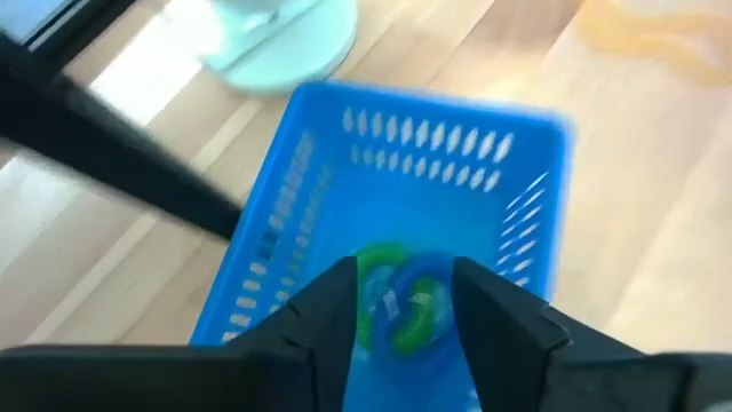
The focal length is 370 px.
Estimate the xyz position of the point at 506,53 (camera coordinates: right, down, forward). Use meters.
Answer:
(0.083, -0.094, 0.222)

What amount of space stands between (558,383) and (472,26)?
0.230 m

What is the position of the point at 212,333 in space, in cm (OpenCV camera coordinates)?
(-5.7, 4.5, 13.3)

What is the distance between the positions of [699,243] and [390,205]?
5.72 inches

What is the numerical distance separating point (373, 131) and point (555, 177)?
8.1cm

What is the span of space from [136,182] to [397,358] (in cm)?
11.7

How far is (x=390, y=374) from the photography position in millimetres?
166

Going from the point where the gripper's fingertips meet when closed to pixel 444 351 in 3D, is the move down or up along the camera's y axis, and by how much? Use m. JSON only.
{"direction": "down", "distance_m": 0.042}

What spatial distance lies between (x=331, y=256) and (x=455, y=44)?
6.01 inches

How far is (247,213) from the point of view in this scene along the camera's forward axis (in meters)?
0.144

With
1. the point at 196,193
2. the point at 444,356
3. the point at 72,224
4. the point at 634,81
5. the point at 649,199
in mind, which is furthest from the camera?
the point at 72,224

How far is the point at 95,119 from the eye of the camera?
3.39 inches

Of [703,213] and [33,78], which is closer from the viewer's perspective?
[33,78]

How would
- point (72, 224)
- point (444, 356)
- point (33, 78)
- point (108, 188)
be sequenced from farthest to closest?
point (72, 224)
point (444, 356)
point (108, 188)
point (33, 78)

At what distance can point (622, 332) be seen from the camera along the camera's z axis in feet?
0.530

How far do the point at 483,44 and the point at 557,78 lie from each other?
0.049 m

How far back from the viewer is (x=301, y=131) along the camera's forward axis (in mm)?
163

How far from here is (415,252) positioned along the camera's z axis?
18.4 centimetres

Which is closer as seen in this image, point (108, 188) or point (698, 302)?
point (108, 188)

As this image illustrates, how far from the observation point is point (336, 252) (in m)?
0.191

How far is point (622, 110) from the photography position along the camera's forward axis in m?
0.198

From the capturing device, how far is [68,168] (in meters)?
0.086

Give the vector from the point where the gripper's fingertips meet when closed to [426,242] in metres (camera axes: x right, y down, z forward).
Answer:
(0.018, -0.003, 0.077)

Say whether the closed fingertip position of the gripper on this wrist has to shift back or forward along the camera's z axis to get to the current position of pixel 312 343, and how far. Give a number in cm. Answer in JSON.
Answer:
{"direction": "back", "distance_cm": 5.1}

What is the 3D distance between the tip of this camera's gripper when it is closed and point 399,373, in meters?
0.067

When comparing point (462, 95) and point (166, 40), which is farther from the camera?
point (166, 40)

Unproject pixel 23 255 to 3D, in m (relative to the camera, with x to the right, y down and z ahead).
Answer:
(-0.208, 0.028, 0.221)
